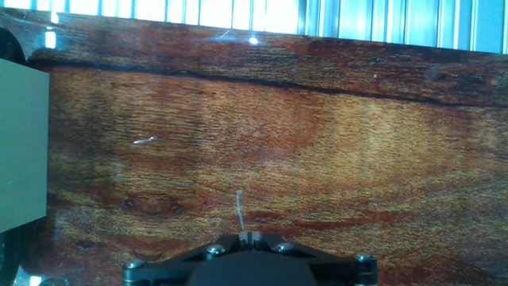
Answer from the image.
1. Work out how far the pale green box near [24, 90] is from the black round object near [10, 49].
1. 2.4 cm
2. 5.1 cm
2. 5.1 cm
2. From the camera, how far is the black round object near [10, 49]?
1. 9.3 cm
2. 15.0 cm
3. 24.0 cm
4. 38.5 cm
4. 38.5 cm
